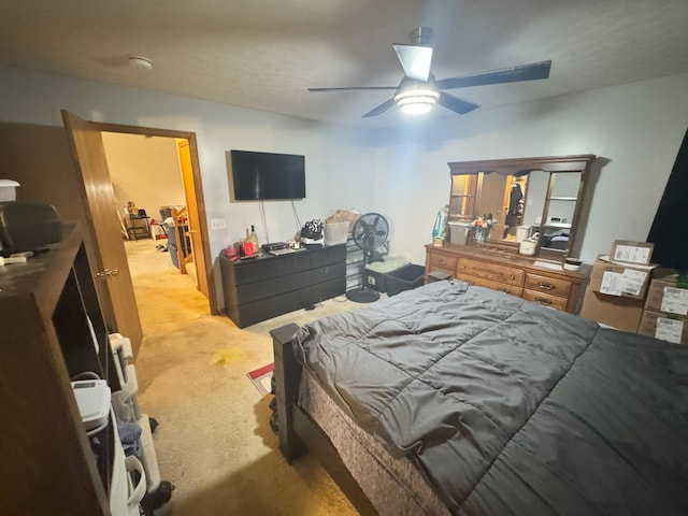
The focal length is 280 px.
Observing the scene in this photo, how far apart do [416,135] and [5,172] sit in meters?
3.81

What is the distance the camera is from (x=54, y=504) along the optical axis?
1.60 feet

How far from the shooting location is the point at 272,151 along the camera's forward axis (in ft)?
10.4

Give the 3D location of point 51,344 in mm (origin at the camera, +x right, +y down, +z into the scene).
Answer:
(-461, 136, 439)

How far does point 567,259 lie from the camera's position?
248 centimetres

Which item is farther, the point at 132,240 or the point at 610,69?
the point at 132,240

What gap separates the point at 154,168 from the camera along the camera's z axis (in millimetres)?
7191

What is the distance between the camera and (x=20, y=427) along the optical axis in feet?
1.45

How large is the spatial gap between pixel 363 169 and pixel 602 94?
101 inches

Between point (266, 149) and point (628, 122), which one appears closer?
point (628, 122)

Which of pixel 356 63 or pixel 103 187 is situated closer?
pixel 356 63

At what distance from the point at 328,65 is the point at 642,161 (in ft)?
8.23

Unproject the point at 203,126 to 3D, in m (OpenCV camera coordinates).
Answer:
(-1.36, -1.27, 2.70)

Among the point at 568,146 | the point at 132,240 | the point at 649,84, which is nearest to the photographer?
the point at 649,84

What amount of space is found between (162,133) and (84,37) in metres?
1.03

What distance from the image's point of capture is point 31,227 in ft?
2.36

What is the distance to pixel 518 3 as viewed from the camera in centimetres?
121

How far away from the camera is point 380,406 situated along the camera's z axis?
988mm

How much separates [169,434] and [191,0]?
7.53 feet

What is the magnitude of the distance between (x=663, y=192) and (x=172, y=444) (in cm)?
380

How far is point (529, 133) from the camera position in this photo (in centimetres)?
270

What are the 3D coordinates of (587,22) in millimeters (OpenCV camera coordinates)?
(1177, -1141, 1347)

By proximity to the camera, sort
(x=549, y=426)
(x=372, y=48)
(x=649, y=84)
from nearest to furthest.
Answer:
(x=549, y=426)
(x=372, y=48)
(x=649, y=84)
